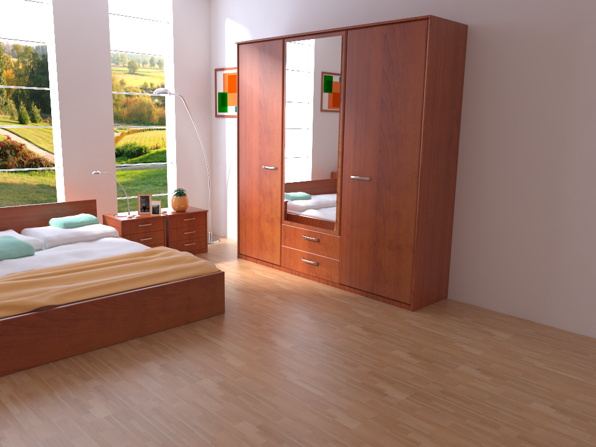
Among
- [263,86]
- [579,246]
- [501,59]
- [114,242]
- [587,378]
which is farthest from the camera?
[263,86]

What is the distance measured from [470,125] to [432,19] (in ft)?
2.63

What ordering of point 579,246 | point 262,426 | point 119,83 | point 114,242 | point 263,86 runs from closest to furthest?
point 262,426 < point 579,246 < point 114,242 < point 263,86 < point 119,83

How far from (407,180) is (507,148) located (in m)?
0.70

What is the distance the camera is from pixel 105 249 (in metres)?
4.18

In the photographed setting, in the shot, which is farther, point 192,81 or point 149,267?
point 192,81

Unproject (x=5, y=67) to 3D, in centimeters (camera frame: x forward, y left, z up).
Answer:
(641, 345, 183)

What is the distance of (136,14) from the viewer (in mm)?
7097

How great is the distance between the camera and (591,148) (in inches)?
129

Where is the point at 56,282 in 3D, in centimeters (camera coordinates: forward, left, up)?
(325, 145, -35)

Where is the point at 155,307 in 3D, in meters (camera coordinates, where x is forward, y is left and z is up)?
(3.33, 0.88, -0.52)

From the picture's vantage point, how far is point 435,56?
3540 millimetres

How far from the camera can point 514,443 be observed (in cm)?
225

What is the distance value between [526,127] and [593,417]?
1.87 m

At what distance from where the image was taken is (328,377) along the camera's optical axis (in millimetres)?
2813

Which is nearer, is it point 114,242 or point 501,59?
point 501,59

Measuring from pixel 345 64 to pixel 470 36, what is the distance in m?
0.89

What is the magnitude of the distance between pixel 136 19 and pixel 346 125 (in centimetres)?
438

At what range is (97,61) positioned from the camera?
5.08 m

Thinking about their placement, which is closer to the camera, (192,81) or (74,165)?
(74,165)

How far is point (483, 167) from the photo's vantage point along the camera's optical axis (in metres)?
3.80

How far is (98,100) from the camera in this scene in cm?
514

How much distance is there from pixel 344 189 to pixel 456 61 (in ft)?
3.94
